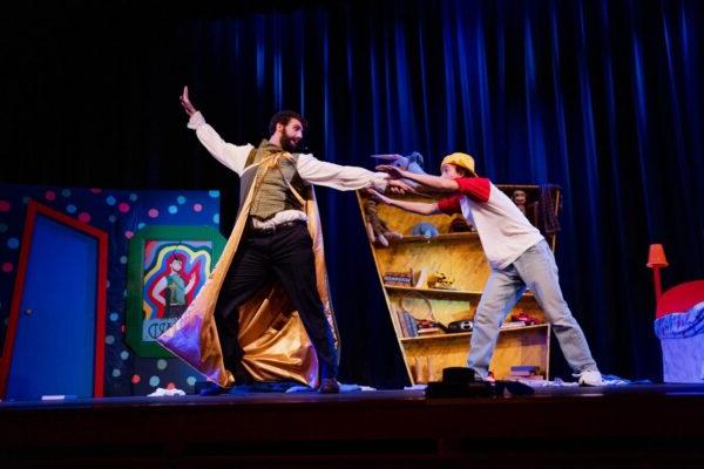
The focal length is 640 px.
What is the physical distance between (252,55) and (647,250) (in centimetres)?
350

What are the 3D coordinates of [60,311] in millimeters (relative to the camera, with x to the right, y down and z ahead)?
(-2017, 532, 4434)

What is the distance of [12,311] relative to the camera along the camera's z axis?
4.31 m

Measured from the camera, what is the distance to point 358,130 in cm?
517

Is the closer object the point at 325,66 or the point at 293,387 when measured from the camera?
the point at 293,387

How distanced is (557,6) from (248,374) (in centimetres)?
369

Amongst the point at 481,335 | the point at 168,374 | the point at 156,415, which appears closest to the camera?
the point at 156,415

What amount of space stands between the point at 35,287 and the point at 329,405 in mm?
3348

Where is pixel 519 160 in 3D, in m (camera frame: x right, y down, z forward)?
(1.28, -0.57, 4.90)

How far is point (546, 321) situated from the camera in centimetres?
437

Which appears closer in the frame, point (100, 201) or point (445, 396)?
point (445, 396)

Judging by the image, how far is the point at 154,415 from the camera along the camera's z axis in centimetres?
186

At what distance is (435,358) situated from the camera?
449 cm

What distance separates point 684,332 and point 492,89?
2.36 m

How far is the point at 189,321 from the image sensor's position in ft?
11.2

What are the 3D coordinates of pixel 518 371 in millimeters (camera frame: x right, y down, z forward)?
(1085, 893, 4188)

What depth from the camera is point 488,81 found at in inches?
200

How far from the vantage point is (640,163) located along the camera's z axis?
4621 millimetres

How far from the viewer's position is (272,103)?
532 centimetres

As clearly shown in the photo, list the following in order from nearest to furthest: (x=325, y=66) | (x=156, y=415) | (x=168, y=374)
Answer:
1. (x=156, y=415)
2. (x=168, y=374)
3. (x=325, y=66)

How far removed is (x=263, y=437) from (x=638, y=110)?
400 cm

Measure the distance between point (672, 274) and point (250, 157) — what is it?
3.02m

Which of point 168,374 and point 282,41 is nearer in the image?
point 168,374
